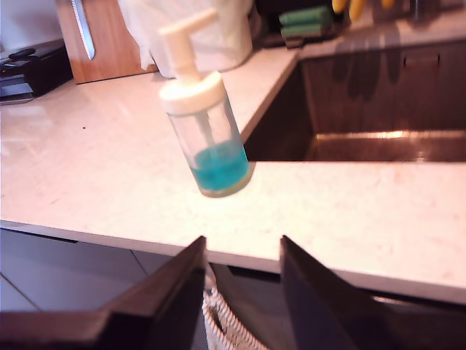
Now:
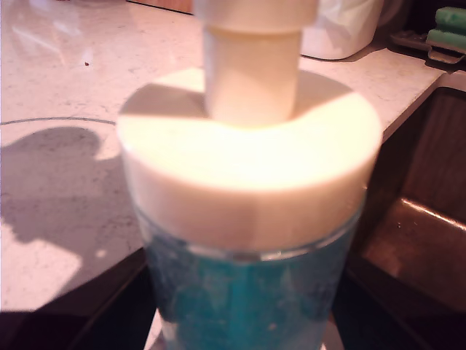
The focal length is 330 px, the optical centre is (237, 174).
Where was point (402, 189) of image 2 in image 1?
[313, 130]
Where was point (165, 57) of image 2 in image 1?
[130, 106]
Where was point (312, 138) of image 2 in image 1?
[210, 83]
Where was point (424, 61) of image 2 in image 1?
[286, 48]
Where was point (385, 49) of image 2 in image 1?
[262, 49]
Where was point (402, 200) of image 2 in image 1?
[316, 136]
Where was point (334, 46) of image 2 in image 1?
[230, 59]
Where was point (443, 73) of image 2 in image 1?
[297, 51]
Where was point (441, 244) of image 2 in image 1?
[347, 150]
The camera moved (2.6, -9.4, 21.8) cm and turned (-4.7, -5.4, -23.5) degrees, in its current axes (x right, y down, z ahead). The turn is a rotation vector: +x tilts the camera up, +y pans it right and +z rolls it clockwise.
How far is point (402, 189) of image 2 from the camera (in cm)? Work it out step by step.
Match in image 1: (313, 130)
Lens distortion: small
Without the rotation = (313, 130) rotated by (4.7, 5.4, 23.5) degrees = (364, 143)
Parallax in y = 143 - 189 = -46 px
Pixels from centre = 143 - 174 = -31 px
Depth = (focal length * move down - pixels from centre * move ahead) / parallax = (330 * (-9.4) - (-31) * 21.8) / (-46) = (-3102 - (-675.8)) / (-46) = -2426.2 / (-46) = 52.7 cm
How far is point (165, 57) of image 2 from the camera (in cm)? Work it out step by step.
Match in image 1: (130, 106)
Lens distortion: small
Without the rotation = (130, 106) rotated by (4.7, 5.4, 23.5) degrees = (202, 48)
Parallax in x = 202 - 165 = 37 px
Pixels from centre = 202 - 237 = -35 px
Depth = (focal length * move right - pixels from centre * move ahead) / parallax = (330 * 2.6 - (-35) * 21.8) / 37 = (858 - (-763)) / 37 = 1621 / 37 = 43.8 cm
